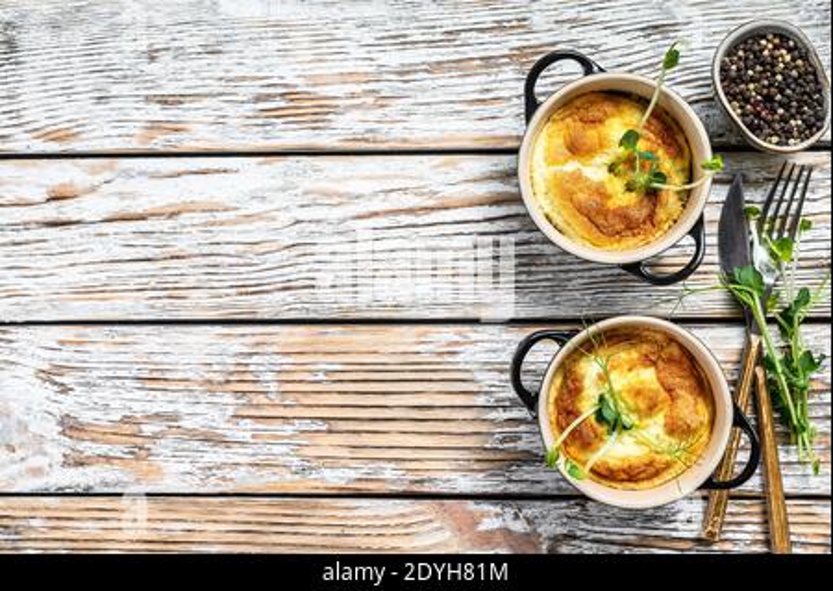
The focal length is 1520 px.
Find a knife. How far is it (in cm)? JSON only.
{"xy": [748, 371], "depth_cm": 81.0}
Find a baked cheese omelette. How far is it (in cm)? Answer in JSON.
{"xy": [645, 402], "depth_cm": 77.2}
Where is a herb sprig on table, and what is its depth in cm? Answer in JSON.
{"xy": [787, 334], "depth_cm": 81.1}
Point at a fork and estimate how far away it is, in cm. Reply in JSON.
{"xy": [770, 271], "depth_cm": 80.8}
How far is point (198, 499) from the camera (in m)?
0.82
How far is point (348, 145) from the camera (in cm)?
82.4
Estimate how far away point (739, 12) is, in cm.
82.4
